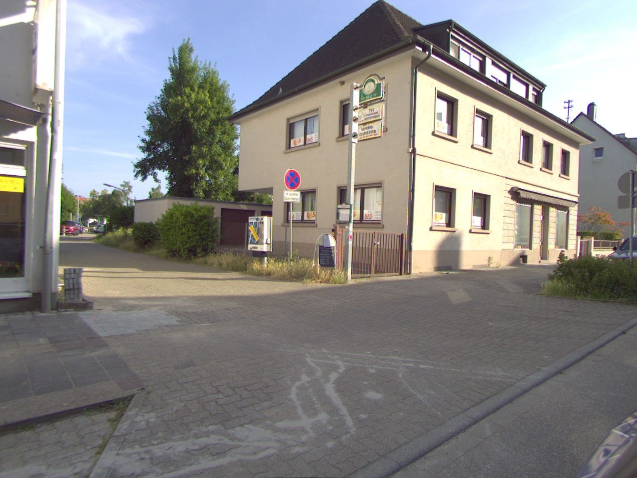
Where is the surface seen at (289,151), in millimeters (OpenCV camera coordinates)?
(-1305, -3770, 17680)

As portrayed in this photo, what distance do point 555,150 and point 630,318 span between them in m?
16.1

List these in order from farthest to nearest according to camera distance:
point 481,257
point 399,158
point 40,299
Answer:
point 481,257 > point 399,158 > point 40,299

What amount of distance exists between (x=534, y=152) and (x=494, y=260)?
6.21 m

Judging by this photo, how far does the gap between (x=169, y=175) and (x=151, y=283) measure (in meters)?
25.0

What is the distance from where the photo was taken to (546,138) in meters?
20.3

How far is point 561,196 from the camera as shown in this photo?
20964 millimetres

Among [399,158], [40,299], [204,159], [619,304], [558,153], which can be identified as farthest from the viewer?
[204,159]

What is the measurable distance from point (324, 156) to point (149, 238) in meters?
9.95

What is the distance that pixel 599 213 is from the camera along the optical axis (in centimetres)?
3062

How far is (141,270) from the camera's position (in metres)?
11.6

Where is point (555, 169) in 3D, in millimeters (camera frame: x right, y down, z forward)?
(12194, -3477, 20706)

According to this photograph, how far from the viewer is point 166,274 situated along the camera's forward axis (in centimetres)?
1083

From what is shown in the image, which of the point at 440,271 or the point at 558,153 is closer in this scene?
the point at 440,271

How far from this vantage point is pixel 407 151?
42.1 feet

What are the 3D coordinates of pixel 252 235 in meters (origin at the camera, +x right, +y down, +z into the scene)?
(-2.11, -0.11, 12.45)

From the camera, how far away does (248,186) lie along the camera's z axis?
20.3 metres

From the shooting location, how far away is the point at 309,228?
16.5 m

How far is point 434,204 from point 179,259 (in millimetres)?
9769

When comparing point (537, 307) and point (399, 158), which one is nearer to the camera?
point (537, 307)

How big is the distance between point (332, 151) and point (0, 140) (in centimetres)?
1132

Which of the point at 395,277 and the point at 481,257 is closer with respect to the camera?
the point at 395,277

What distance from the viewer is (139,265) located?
1306 cm
